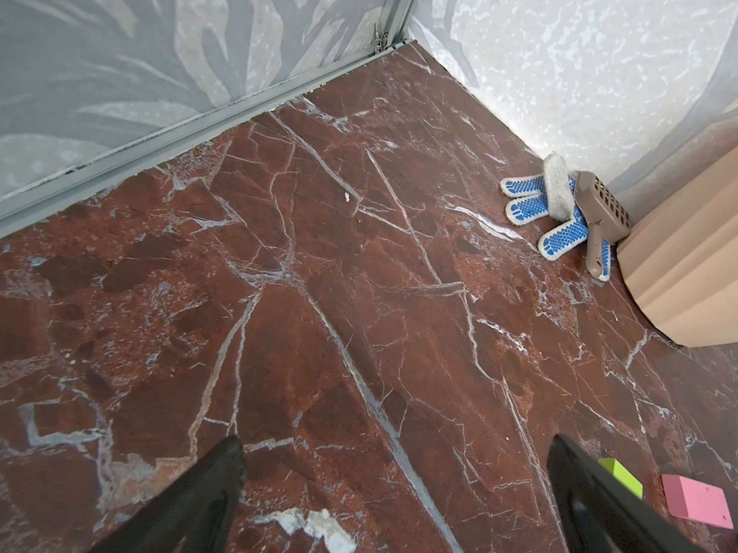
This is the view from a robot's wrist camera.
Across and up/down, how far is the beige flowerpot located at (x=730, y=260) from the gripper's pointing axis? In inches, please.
12.6 in to the right, then 1.3 in down
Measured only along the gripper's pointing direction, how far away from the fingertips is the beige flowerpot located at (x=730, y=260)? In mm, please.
Roughly 203 mm
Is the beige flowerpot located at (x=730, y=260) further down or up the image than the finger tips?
Up
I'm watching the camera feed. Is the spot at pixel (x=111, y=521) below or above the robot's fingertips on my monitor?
Below
